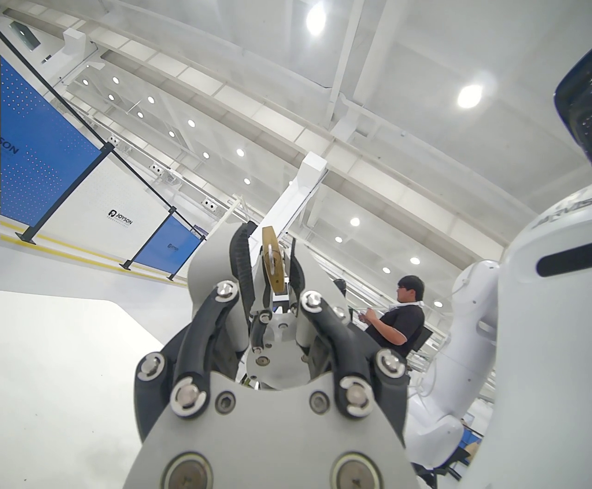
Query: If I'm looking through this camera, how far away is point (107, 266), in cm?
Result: 269.2cm
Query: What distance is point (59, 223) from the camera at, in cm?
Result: 204.6cm
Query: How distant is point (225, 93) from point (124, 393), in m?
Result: 5.236m
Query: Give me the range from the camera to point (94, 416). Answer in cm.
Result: 29.3cm
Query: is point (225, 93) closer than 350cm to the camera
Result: Nope
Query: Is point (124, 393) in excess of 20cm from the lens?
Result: Yep
